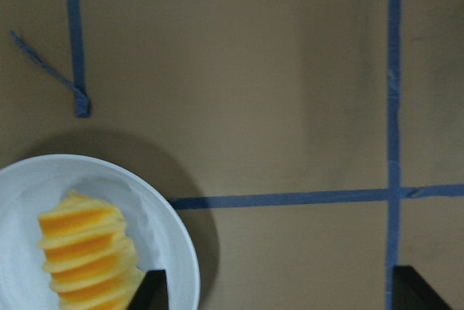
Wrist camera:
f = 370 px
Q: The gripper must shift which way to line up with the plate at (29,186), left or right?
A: left
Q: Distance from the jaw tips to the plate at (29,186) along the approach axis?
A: approx. 136 mm
